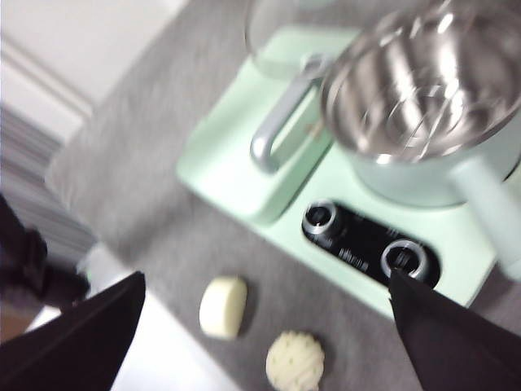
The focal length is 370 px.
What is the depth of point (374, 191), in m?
0.34
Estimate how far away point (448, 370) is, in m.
0.09
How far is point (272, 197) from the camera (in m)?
0.37
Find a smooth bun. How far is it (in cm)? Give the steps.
Position in the image: (224, 306)
Endpoints: (215, 337), (229, 276)
Span in pixels = sqrt((229 - 215)^2 + (337 - 276)^2) = 63 px
Physical span ≈ 6.6 cm
Depth = focal length * physical span / span in pixels = 370 * 6.6 / 63 = 38.8 cm
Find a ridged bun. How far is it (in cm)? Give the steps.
Position in the image: (295, 360)
Endpoints: (266, 360), (324, 360)
Span in pixels = 324 - 266 = 58 px
Physical span ≈ 5.6 cm
Depth = focal length * physical span / span in pixels = 370 * 5.6 / 58 = 35.7 cm
